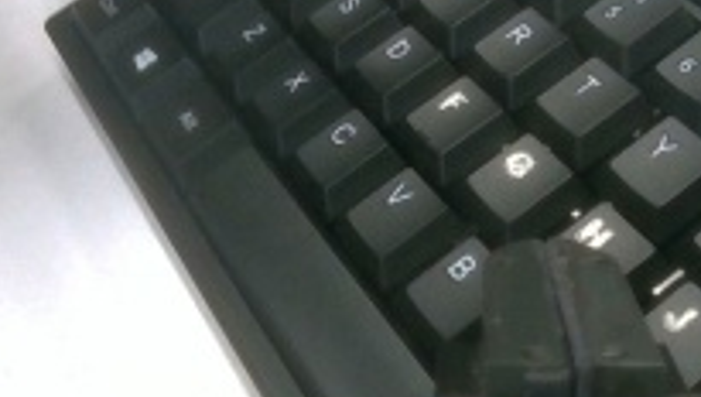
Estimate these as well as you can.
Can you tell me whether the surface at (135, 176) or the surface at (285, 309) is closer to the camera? surface at (285, 309)
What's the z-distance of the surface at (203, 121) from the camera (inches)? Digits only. 6.1
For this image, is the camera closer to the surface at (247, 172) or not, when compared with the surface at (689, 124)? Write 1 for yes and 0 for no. 0
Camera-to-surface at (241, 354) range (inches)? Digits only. 5.0
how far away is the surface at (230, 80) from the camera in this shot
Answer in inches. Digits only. 6.3
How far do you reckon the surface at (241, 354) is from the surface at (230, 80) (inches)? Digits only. 2.3
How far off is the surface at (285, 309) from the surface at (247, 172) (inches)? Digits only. 1.2
